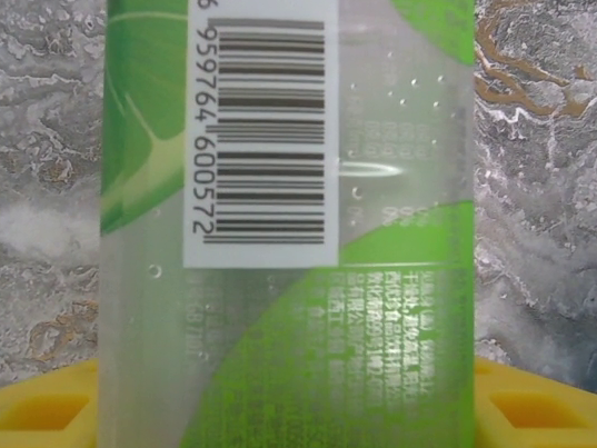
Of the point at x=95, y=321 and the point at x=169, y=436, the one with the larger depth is the point at x=95, y=321.
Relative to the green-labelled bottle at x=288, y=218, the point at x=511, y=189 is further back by 6.8 cm.
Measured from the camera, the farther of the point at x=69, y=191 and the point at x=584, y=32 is the point at x=584, y=32.
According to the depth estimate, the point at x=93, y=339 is 10.2 cm from the camera.
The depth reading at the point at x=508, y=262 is 11.8 cm.
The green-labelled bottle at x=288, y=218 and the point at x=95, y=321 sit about 7.4 cm from each other.
